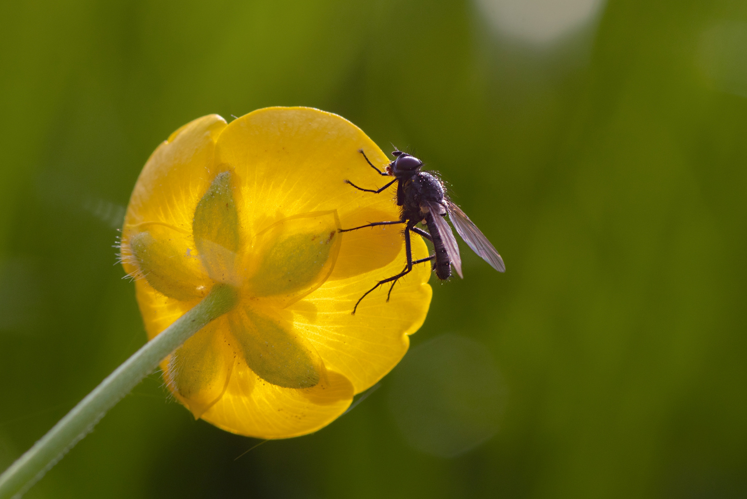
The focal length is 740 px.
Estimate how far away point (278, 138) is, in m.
0.03
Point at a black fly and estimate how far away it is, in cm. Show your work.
Position in the image: (433, 215)
Opposite edges: (362, 149), (498, 270)
Span in pixels = sqrt((498 - 362)**2 + (270 - 149)**2) = 182 px
Actual span ~ 1.1 cm
Depth = focal length * actual span / span in pixels = 740 * 1.1 / 182 = 4.5 cm
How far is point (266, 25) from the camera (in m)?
0.06
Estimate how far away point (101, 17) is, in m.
0.05
